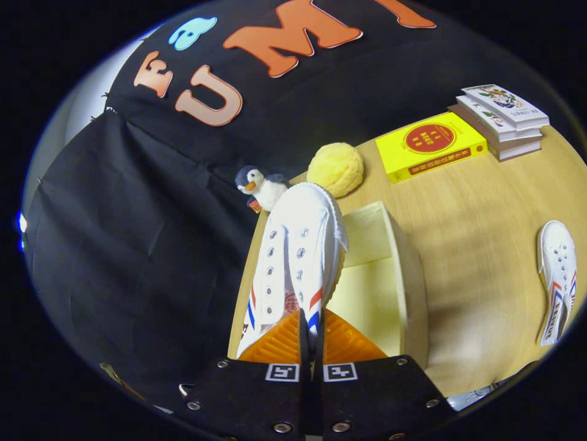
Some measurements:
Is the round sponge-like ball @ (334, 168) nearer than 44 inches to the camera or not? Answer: yes
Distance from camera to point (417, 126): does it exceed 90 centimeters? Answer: no
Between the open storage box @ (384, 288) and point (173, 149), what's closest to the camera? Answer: open storage box @ (384, 288)
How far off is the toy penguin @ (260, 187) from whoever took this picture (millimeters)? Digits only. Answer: 653
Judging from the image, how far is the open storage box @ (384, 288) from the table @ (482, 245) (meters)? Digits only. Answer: 0.197
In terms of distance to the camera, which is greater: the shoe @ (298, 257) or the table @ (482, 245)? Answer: table
